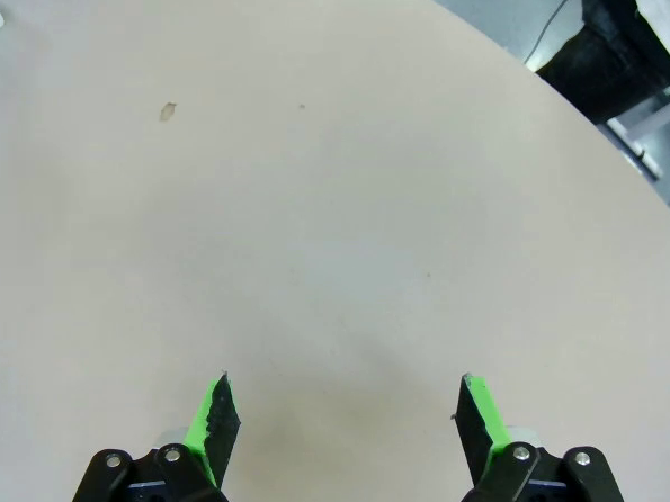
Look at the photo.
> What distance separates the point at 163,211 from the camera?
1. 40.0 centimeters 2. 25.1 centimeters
2. 25.1 centimeters
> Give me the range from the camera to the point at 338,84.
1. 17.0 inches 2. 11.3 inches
2. 11.3 inches
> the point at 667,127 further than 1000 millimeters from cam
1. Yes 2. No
1. Yes
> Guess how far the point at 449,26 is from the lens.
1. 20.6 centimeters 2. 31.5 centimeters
2. 31.5 centimeters
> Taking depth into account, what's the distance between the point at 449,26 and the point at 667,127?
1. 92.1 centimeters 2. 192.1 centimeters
2. 192.1 centimeters
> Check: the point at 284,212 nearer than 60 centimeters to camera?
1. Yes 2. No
1. Yes
